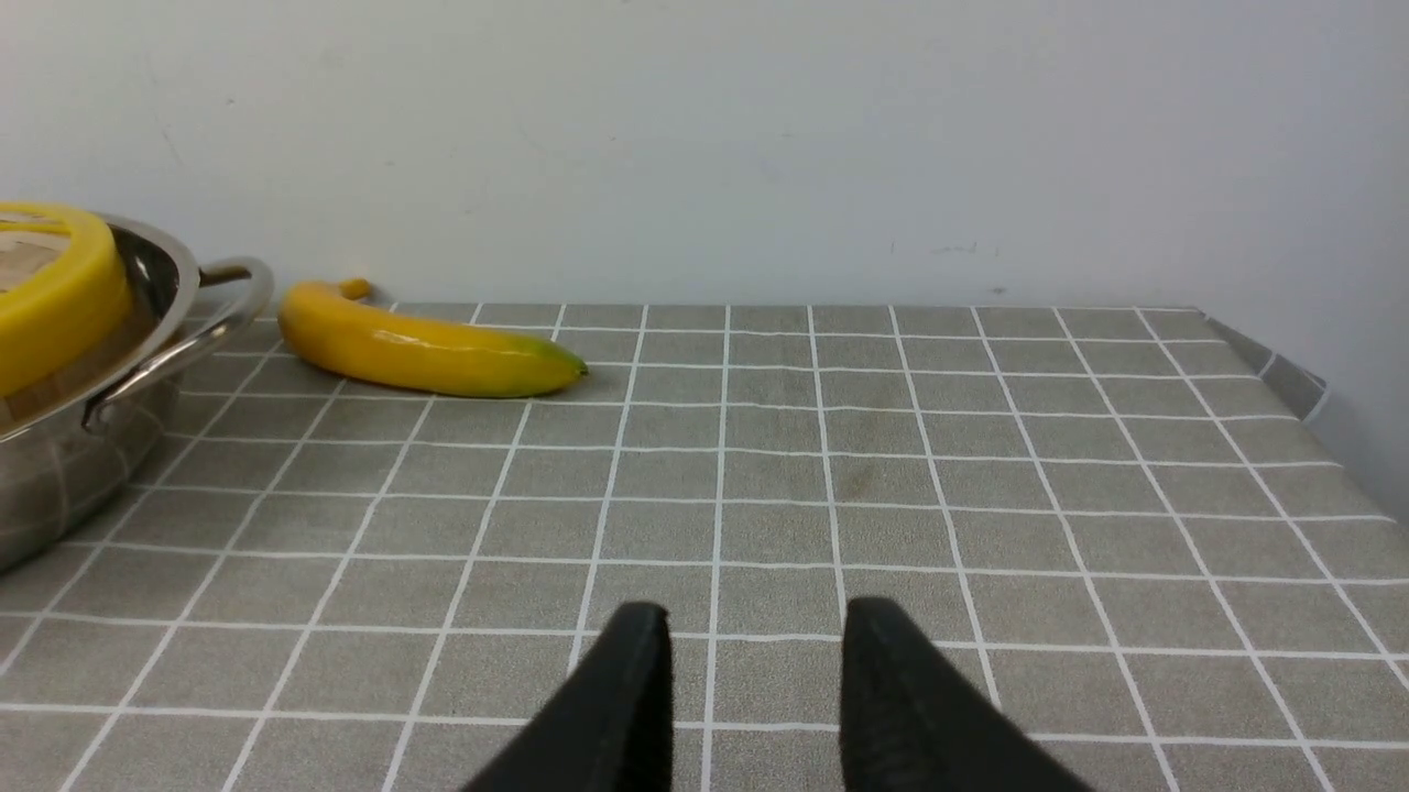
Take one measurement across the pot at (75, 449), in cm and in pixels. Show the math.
Physical size ≈ 14.3 cm
Edges: (54, 541), (189, 251)
Apparent size = √((189 − 54)² + (541 − 251)²) = 320 px
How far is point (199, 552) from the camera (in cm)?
40.0
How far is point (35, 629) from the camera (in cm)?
36.2
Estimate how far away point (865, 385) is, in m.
0.516
